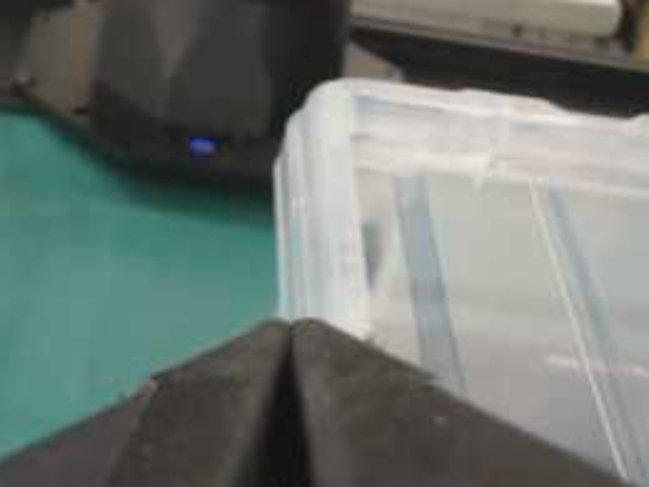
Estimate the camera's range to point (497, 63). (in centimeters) about 104.2 centimeters
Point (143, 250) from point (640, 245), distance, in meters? about 0.290 meters
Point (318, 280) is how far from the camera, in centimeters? about 41.4 centimeters
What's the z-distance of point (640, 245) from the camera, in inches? about 21.2 inches
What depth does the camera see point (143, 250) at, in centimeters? about 75.8 centimeters
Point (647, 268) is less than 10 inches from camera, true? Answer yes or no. no
